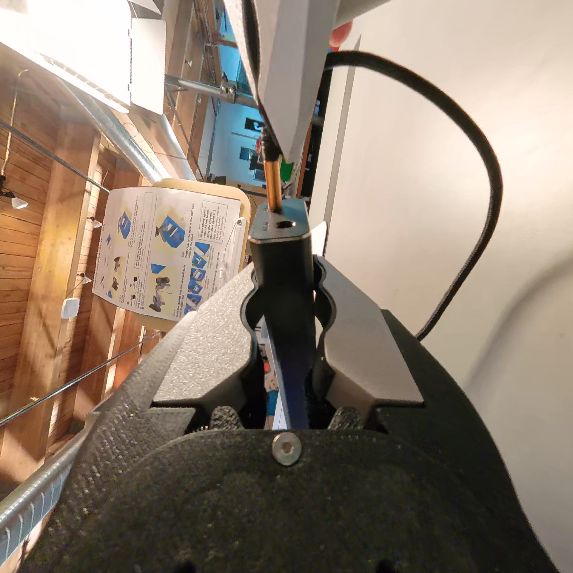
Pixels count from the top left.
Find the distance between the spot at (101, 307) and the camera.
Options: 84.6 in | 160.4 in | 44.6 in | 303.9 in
160.4 in
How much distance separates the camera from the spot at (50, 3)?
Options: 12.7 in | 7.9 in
12.7 in
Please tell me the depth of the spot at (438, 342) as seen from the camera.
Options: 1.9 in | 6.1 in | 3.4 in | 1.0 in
6.1 in
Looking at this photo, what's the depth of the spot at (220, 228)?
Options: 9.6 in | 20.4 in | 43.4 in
20.4 in
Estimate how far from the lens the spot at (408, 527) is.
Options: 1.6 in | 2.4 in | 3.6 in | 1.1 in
1.6 in
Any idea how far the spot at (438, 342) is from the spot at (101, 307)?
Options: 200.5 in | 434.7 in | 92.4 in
200.5 in
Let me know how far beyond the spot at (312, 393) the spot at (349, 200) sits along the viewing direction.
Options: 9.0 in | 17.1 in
9.0 in
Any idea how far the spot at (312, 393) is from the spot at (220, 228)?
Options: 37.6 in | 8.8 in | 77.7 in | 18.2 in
18.2 in
